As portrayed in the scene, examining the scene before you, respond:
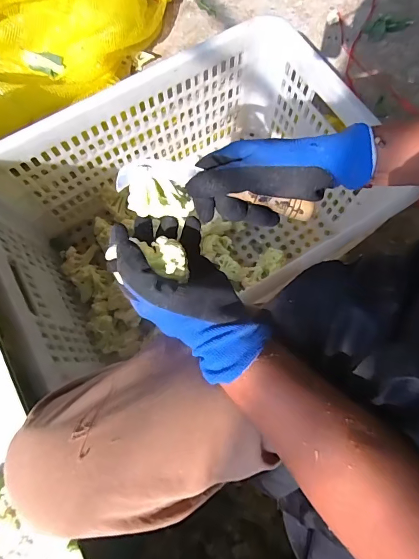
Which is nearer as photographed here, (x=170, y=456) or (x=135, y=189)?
(x=170, y=456)

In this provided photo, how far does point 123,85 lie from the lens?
51.3 centimetres

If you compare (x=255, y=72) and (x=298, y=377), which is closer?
(x=298, y=377)

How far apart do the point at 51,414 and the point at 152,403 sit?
74 mm

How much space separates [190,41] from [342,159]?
78.1cm

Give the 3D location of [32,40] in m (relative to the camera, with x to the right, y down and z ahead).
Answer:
(-0.393, -0.529, 0.774)

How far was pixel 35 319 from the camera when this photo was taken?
0.495 m

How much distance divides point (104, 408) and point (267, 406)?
0.118 m

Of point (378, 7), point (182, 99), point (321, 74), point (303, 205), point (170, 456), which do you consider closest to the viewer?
point (170, 456)

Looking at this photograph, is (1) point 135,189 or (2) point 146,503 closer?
(2) point 146,503

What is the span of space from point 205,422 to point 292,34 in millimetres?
543

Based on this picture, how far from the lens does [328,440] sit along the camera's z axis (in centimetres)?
26.8

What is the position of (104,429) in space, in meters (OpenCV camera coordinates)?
(-0.074, 0.103, 0.288)

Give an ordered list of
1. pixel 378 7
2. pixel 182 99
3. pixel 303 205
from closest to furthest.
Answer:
pixel 303 205 < pixel 182 99 < pixel 378 7

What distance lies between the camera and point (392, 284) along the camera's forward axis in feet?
1.091

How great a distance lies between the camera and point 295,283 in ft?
1.139

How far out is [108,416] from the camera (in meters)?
0.293

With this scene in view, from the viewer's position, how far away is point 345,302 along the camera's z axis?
12.94 inches

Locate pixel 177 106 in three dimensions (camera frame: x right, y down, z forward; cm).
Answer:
(-5.5, -29.6, 61.8)

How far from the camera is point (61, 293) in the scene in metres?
0.669

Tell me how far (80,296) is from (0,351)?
34.6cm

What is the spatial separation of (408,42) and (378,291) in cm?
85.2

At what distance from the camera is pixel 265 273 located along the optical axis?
0.712 metres
